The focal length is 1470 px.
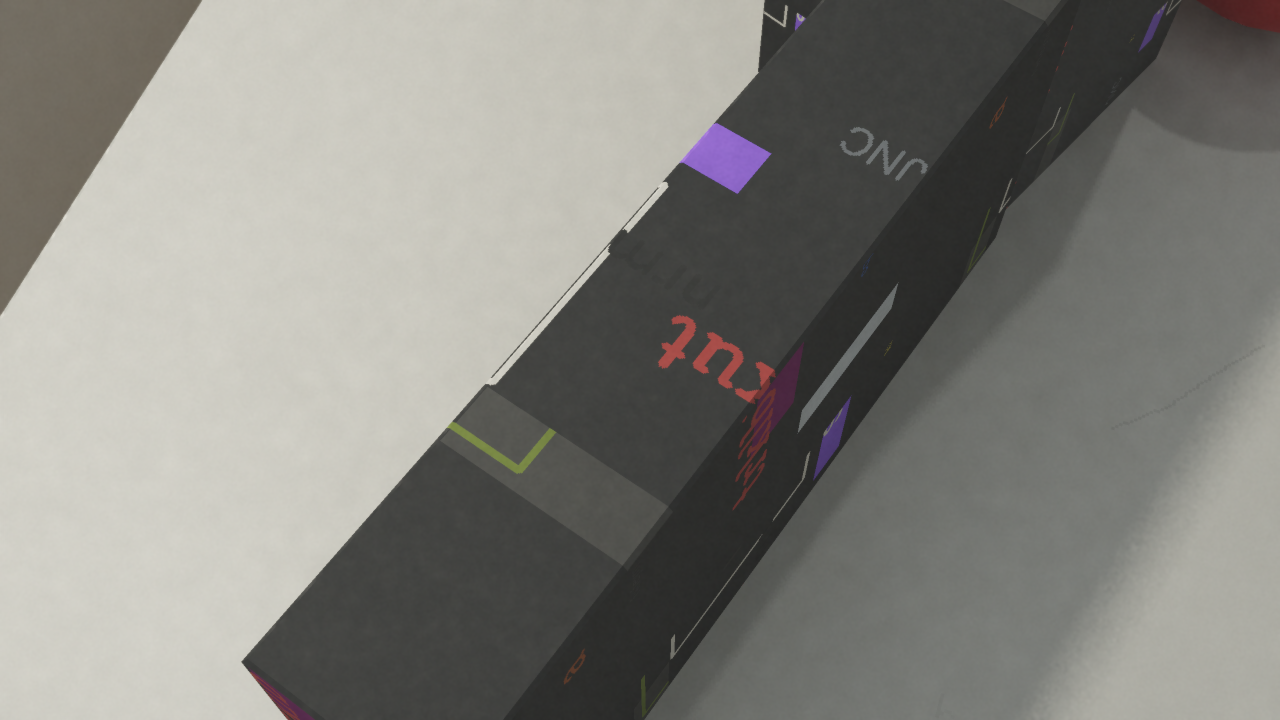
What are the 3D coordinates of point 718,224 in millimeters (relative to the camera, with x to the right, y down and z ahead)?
(13, -22, 243)

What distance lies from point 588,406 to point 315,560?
11.0 cm

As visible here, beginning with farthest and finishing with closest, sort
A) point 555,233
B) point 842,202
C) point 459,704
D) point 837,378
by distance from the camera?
point 555,233, point 837,378, point 842,202, point 459,704

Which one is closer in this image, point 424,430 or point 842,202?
point 842,202

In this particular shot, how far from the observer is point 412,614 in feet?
0.690

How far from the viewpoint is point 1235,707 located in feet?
0.964

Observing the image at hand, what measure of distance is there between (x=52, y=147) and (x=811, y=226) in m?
0.556

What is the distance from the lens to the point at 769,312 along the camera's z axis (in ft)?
0.768

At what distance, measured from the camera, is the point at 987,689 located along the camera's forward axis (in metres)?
0.296

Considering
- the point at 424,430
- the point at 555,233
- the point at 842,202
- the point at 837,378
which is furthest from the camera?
the point at 555,233

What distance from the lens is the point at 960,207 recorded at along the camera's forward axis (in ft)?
0.941

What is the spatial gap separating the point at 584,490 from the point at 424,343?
0.126 metres

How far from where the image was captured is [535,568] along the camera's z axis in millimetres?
213

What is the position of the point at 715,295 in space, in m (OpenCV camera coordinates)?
(0.012, -0.010, 0.236)

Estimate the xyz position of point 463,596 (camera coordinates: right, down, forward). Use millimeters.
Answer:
(-25, 34, 212)

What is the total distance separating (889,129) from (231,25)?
0.672ft

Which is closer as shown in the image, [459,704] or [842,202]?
[459,704]

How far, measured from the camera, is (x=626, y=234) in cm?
24.2

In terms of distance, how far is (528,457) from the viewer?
0.222 meters

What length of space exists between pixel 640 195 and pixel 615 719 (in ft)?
0.452

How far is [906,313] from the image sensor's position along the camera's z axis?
0.299 m

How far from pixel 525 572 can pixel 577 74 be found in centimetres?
19.2

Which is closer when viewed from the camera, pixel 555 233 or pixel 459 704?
pixel 459 704
